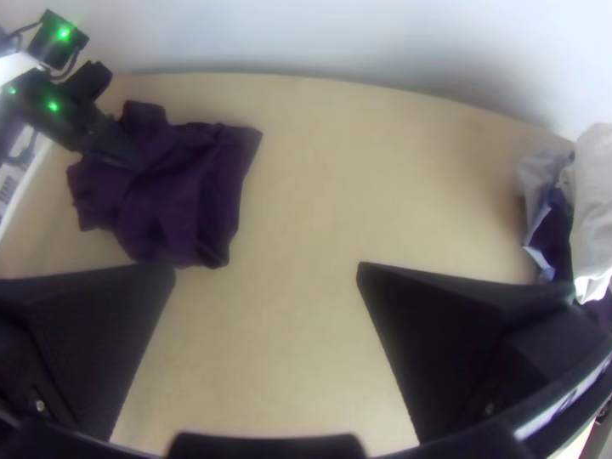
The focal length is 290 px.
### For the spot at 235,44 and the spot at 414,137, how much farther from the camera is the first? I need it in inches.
6.5

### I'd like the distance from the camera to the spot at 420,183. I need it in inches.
13.6

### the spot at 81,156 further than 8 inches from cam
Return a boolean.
true

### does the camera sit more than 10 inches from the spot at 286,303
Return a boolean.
true

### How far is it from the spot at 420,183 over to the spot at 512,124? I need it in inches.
8.3

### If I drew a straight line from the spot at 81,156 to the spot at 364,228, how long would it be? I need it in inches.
22.8

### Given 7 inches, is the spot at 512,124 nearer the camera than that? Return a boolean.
false

